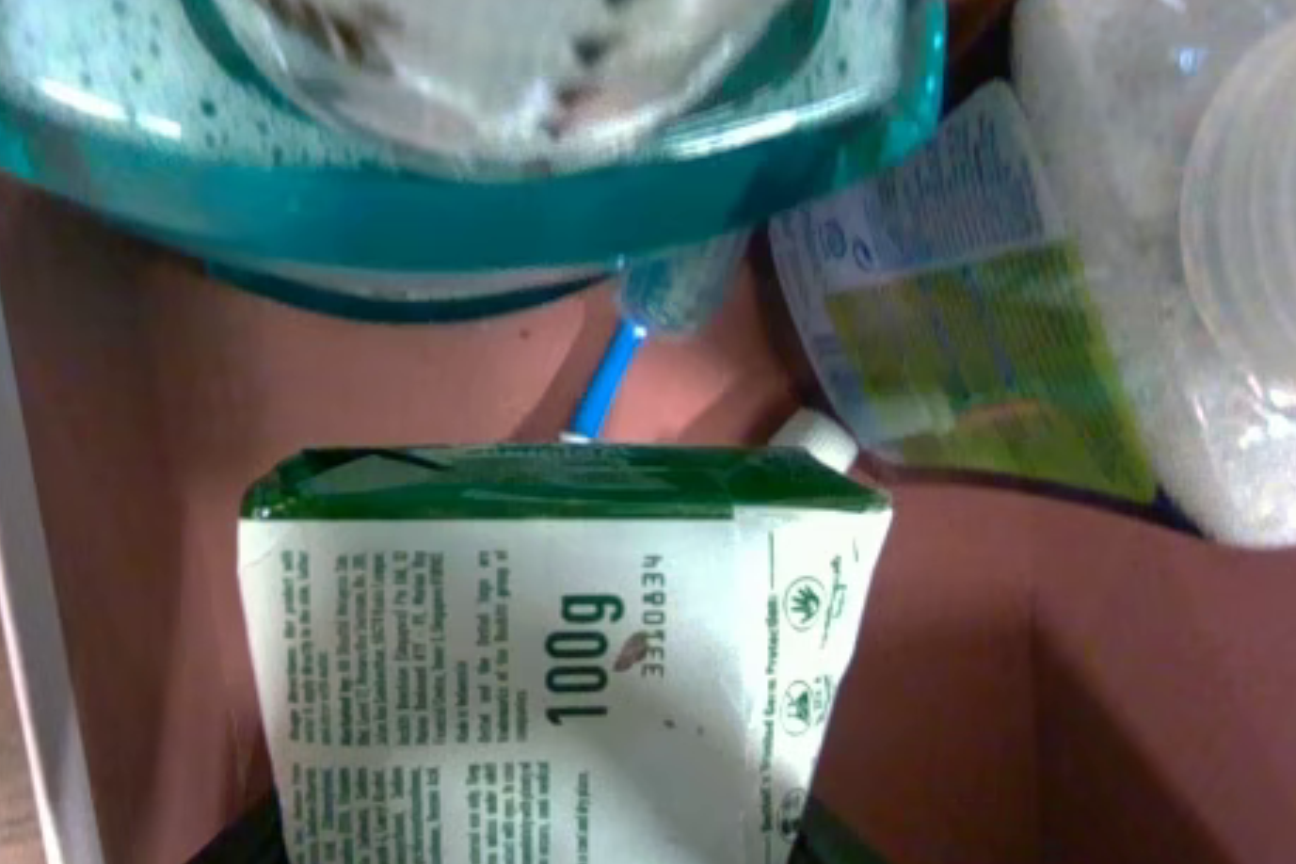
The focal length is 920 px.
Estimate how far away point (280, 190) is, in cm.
6.2
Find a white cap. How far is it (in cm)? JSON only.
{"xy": [814, 424], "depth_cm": 19.6}
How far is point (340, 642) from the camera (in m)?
0.069
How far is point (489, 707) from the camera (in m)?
0.070
